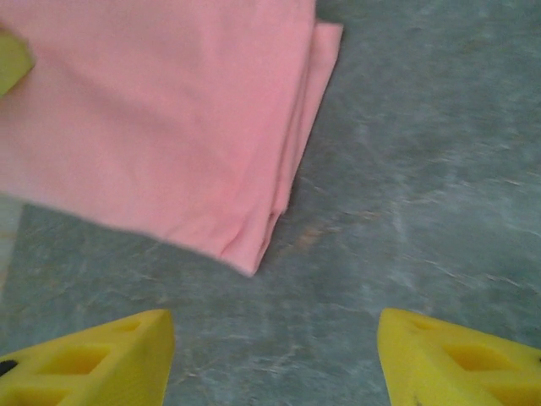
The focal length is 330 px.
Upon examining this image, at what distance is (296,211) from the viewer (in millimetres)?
236

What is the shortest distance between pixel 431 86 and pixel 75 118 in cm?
21.9

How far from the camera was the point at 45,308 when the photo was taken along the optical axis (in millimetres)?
427

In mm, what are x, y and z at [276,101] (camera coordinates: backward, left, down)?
(-242, -2, -72)

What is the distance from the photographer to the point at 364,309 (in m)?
0.195

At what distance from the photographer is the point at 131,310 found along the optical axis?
12.66 inches

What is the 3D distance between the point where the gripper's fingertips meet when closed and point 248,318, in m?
0.157

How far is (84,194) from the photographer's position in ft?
0.707

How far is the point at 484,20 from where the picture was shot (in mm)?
189

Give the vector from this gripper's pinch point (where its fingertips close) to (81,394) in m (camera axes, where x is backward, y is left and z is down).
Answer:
(0.039, 0.032, -0.003)

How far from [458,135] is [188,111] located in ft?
0.570

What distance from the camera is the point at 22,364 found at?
63mm

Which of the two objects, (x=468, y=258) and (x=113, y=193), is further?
(x=113, y=193)

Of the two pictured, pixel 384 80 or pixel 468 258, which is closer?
pixel 468 258

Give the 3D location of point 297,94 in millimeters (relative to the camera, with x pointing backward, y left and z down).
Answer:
(-236, -17, -76)

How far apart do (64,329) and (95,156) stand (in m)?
0.286

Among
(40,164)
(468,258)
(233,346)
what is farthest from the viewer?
(233,346)

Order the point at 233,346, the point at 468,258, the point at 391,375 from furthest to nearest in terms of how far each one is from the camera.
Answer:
the point at 233,346 → the point at 468,258 → the point at 391,375

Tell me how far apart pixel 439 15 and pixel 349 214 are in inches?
5.35

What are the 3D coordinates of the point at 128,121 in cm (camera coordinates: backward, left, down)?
(-21.6, 9.6, -5.2)

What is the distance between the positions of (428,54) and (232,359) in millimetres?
246

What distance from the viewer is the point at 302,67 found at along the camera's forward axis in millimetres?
236

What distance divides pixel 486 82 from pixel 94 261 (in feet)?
1.328

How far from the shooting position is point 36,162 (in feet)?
0.651

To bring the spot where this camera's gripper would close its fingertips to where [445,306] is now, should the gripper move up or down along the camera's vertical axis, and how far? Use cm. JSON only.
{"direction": "down", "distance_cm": 2.0}

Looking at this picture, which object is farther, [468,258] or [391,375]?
[468,258]

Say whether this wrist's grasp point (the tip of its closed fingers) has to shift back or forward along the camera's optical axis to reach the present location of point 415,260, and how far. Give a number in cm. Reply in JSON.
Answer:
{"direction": "forward", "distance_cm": 9.1}
